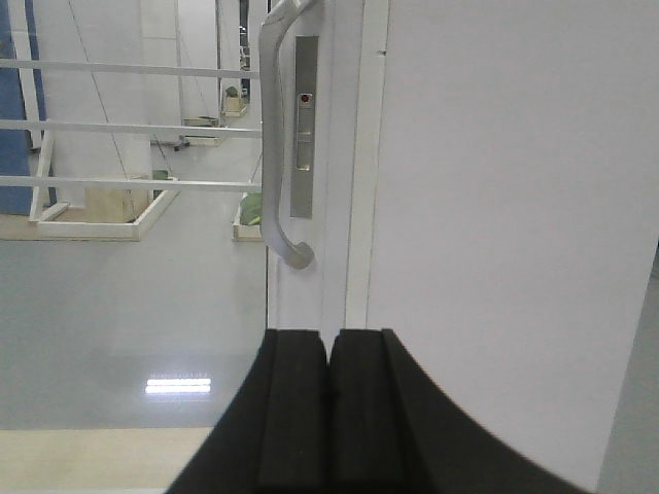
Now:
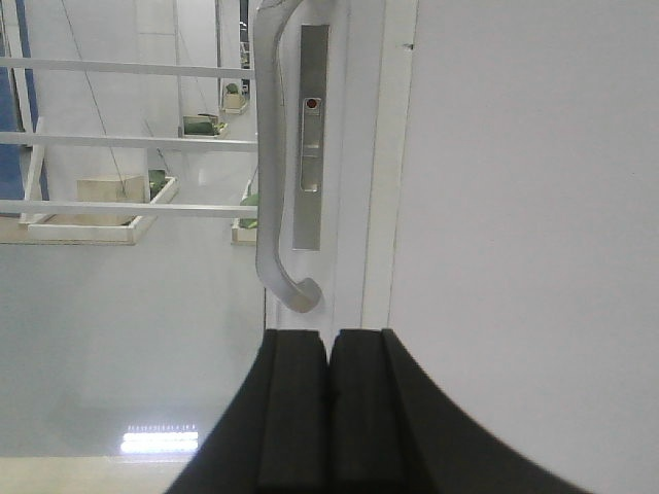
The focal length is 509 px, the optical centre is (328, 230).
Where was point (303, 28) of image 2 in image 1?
[297, 38]
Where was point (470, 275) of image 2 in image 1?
[435, 240]
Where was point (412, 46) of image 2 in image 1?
[384, 53]
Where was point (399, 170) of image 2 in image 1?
[375, 152]
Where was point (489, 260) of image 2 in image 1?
[451, 228]
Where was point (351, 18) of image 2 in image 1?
[335, 30]
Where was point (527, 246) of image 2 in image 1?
[482, 216]
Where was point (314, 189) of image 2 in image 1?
[307, 168]
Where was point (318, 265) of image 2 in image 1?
[311, 231]
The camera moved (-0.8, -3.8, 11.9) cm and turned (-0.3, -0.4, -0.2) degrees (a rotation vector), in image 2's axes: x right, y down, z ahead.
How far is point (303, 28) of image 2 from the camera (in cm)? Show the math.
In image 1: (297, 38)
Lens distortion: small
With the camera's turn undone = (297, 38) rotated by (0.3, 0.4, 0.2) degrees = (301, 35)
Disparity in y = 35 − 28 = 7 px, too small to triangulate
Depth ≈ 46.4 cm
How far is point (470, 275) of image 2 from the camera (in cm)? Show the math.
In image 1: (435, 240)
Lens distortion: small
With the camera's turn undone = (435, 240) rotated by (0.3, 0.4, 0.2) degrees = (439, 238)
Disparity in y = 238 − 275 = -37 px
Pixels from centre = 238 − 230 = 8 px
Depth = (focal length × move down − pixels from centre × move ahead) / disparity = (509 × (-3.8) − 8 × 11.9) / (-37) = (-1934.2 − 95.2) / (-37) = -2029.4 / (-37) = 54.8 cm
